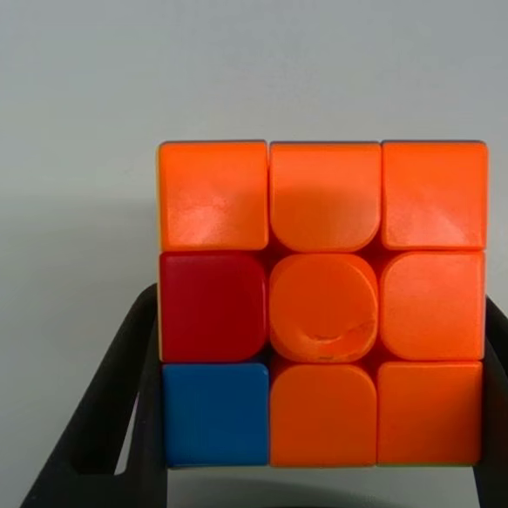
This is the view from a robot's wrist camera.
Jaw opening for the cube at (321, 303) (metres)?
The breadth of the cube at (321, 303) is about 0.020 m.

